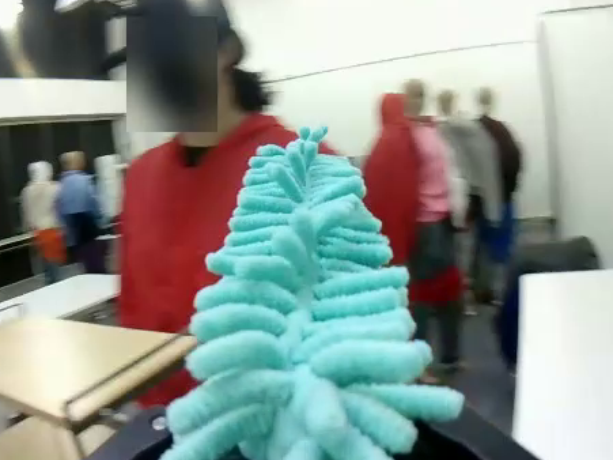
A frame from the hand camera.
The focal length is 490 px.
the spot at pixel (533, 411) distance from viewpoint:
0.83 m
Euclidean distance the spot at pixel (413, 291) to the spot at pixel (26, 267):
5.59 m
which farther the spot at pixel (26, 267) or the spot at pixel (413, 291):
the spot at pixel (26, 267)
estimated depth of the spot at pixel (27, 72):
5.77 m
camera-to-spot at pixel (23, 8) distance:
5.51 m
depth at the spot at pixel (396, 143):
2.34 m
